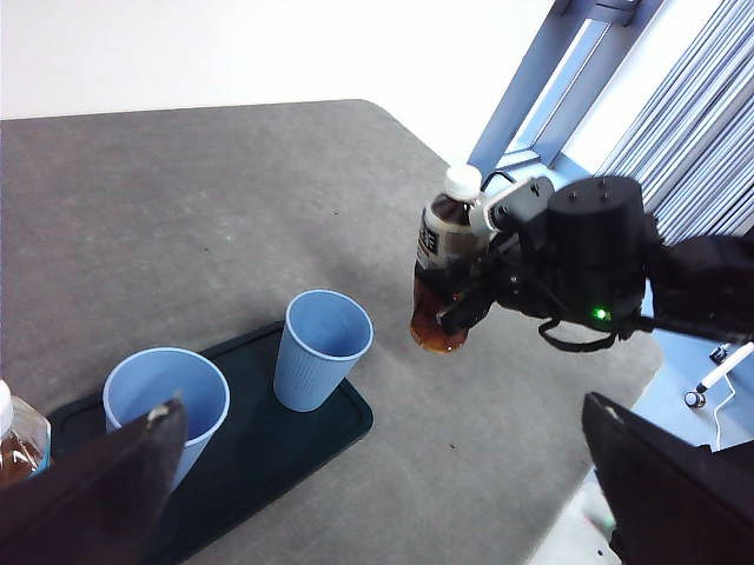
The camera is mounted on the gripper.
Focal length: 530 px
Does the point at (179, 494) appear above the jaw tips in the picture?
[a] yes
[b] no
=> b
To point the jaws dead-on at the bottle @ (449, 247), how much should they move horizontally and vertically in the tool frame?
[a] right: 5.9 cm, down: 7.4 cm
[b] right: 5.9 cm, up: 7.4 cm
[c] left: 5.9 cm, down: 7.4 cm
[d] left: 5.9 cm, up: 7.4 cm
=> a
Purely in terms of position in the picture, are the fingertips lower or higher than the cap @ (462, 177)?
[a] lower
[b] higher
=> a
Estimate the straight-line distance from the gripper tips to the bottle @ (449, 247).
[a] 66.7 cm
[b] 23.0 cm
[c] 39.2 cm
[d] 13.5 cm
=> c
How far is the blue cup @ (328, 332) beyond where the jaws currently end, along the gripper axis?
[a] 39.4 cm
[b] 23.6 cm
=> a
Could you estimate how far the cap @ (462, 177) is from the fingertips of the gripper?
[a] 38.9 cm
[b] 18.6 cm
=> a
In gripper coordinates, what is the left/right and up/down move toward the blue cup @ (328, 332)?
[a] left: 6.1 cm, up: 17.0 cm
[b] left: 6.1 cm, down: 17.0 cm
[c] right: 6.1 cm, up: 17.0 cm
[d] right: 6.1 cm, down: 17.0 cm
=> b
